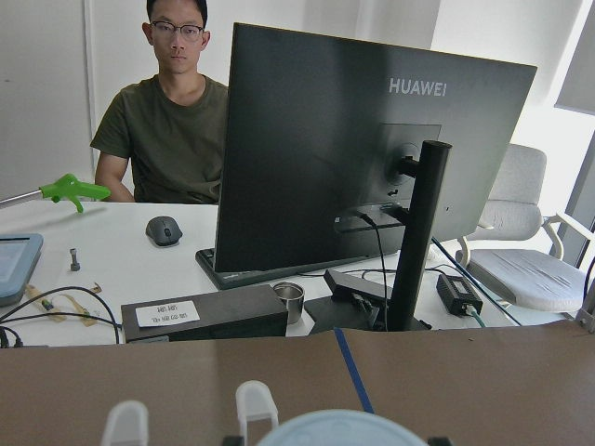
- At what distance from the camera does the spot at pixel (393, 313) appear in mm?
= 650
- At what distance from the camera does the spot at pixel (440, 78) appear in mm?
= 603
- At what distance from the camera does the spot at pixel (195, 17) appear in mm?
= 1175
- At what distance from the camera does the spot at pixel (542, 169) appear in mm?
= 1872
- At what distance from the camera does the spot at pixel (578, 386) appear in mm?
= 503
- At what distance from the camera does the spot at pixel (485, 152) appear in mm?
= 733
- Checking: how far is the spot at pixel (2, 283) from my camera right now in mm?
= 680
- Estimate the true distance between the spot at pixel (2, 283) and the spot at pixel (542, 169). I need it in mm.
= 1970
